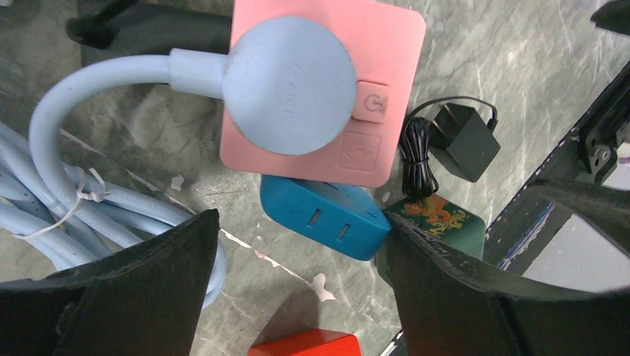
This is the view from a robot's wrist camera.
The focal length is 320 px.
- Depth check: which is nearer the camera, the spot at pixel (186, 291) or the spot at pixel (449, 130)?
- The spot at pixel (186, 291).
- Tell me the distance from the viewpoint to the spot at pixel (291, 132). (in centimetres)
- Around 8.6cm.
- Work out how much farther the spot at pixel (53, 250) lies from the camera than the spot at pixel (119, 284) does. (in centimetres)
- Around 5.0cm.
